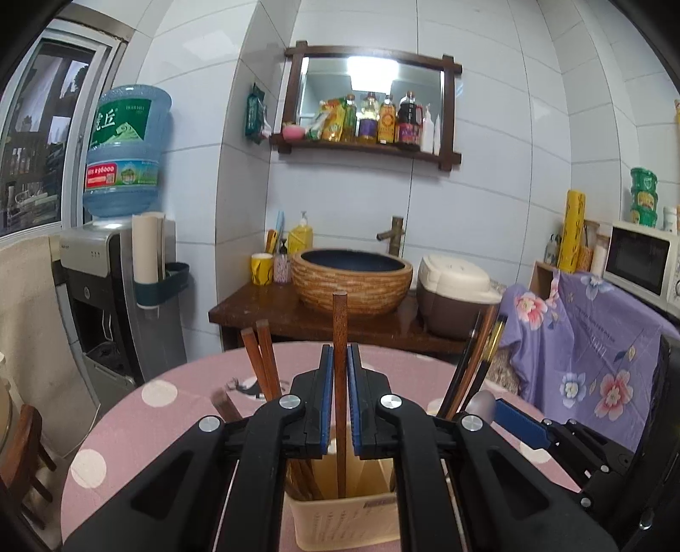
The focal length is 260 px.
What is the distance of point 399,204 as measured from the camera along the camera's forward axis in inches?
39.87

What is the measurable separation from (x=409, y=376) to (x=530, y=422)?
38.5cm

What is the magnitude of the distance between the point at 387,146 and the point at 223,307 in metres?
0.799

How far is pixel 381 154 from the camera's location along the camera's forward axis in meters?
0.959

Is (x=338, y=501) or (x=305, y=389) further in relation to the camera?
(x=338, y=501)

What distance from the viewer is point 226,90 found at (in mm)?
558

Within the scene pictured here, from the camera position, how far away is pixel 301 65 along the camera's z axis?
0.828 metres

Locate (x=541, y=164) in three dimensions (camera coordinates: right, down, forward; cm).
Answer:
(97.2, -58.6, 87.3)

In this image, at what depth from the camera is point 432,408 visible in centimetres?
40.1

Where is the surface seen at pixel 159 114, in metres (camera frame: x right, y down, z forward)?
(-0.518, -0.489, 0.485)

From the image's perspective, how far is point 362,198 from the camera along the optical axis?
101.8 cm

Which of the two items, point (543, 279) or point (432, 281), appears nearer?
point (432, 281)

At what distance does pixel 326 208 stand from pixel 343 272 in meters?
0.475

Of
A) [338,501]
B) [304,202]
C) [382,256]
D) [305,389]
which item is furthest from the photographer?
[304,202]

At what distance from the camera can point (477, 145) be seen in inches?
35.39

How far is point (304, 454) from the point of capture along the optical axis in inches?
2.51

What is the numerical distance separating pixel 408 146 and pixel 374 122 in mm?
164
